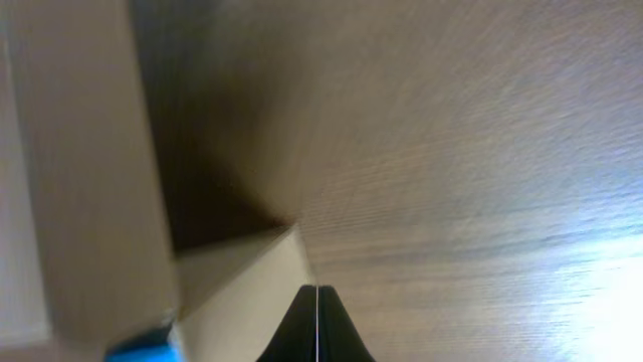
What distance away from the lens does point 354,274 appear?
0.191 m

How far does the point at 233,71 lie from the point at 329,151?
0.244 ft

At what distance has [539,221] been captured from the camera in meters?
0.156

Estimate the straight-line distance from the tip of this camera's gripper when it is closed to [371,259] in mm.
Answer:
97

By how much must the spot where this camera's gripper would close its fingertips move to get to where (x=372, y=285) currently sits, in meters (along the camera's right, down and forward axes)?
(0.031, 0.026, 0.094)

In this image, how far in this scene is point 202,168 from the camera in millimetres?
212

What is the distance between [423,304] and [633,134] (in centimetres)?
12.5

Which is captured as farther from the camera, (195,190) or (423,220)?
(195,190)

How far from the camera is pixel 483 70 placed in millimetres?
152

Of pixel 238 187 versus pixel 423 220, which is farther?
pixel 238 187

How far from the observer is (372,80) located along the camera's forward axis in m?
0.169

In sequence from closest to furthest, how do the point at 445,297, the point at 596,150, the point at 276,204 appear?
the point at 596,150, the point at 445,297, the point at 276,204

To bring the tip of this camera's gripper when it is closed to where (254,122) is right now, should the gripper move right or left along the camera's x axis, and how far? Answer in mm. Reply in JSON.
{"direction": "left", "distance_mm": 38}

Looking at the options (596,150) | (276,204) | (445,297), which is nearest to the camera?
(596,150)

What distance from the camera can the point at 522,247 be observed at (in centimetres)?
16.0

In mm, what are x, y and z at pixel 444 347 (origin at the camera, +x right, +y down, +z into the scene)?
(71, 94, 182)

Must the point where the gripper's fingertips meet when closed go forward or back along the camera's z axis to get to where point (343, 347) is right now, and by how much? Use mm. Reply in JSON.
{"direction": "back", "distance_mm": 35}

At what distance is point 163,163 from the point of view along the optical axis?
0.221 metres

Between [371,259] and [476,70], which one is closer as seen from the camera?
[476,70]

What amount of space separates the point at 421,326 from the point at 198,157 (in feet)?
0.557

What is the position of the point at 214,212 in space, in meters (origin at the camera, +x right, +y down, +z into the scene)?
(-0.069, 0.022, 0.215)

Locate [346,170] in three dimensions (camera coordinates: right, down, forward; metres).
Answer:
(0.015, -0.005, 0.182)

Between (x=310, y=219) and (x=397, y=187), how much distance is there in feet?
0.177

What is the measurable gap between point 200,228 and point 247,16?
0.137 meters

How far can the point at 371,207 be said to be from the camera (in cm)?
18.1

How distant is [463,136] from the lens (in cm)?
16.0
